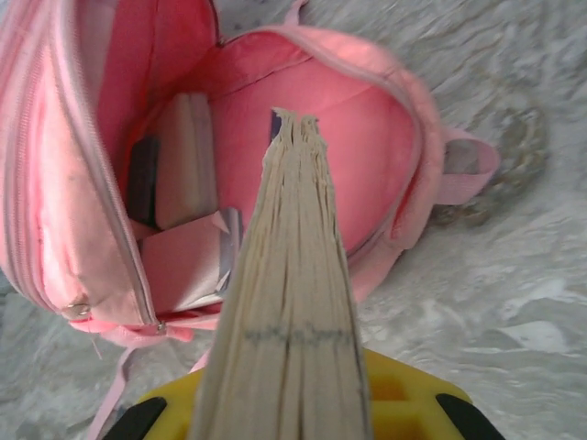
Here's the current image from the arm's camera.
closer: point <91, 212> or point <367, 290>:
point <91, 212>
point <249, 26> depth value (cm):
53.9
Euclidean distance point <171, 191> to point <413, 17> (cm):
30.6
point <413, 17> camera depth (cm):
37.0
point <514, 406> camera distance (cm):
23.1
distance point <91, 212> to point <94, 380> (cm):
41.0
